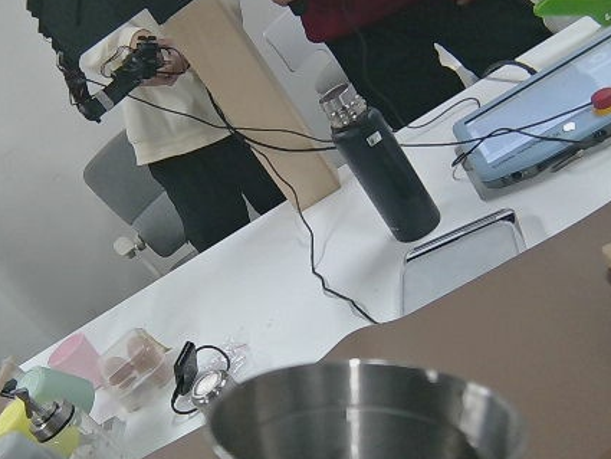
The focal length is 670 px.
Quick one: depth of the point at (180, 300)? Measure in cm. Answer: 121.4
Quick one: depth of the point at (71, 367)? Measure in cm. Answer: 106.9
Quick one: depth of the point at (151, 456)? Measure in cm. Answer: 65.7
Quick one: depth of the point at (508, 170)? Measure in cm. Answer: 86.8
